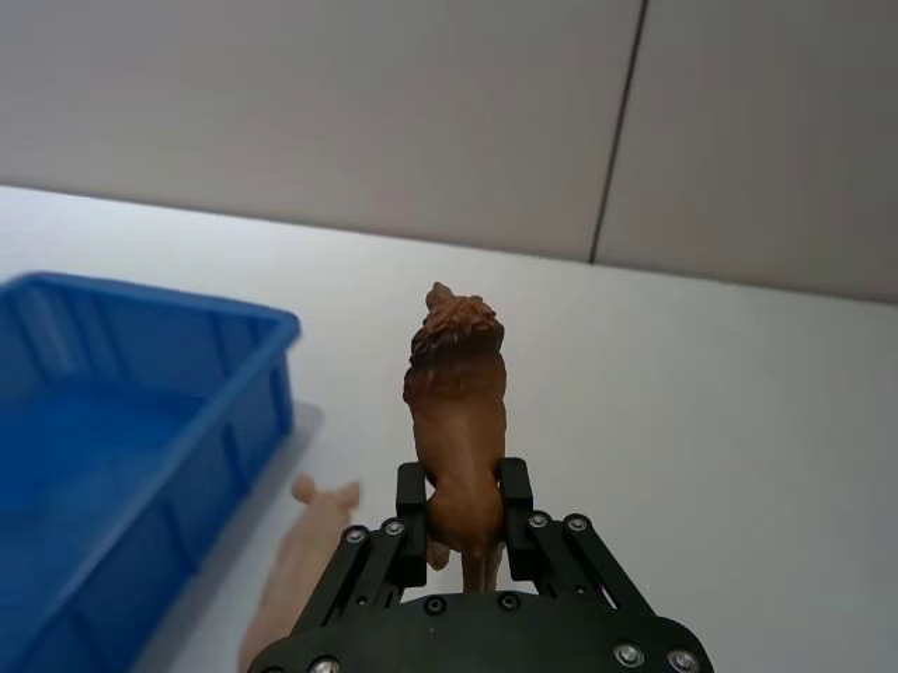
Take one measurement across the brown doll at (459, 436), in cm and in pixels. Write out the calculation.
Real size ≈ 2.7 cm
Endpoints: (414, 436), (504, 436)
Size in pixels = 504 - 414 = 90 px
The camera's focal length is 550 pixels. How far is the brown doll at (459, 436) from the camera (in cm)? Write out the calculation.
Depth = focal length * real size / size in pixels = 550 * 2.7 / 90 = 16.5 cm
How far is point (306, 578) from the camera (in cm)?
20.1
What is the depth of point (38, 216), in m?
0.562
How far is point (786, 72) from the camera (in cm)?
42.5
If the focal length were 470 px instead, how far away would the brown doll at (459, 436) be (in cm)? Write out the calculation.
Depth = focal length * real size / size in pixels = 470 * 2.7 / 90 = 14.1 cm
